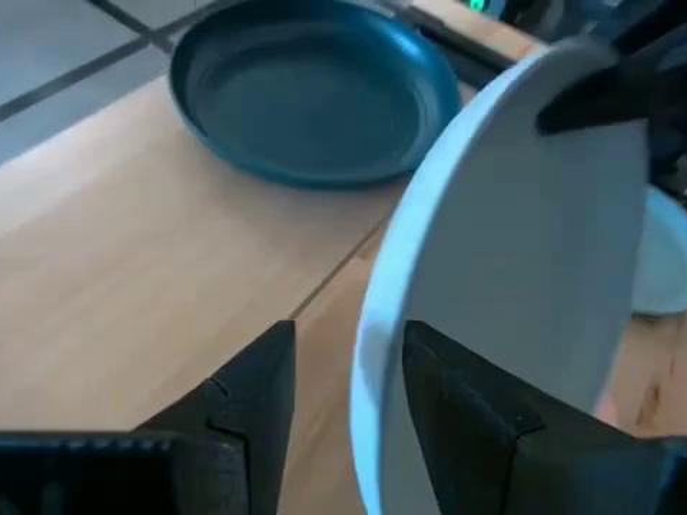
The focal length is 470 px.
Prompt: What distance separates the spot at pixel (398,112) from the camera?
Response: 33.7 centimetres or so.

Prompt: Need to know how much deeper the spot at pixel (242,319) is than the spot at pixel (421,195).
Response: Around 12.7 centimetres deeper.

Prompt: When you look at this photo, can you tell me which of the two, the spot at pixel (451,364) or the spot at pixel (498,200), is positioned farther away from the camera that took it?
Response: The spot at pixel (498,200) is the farther one.

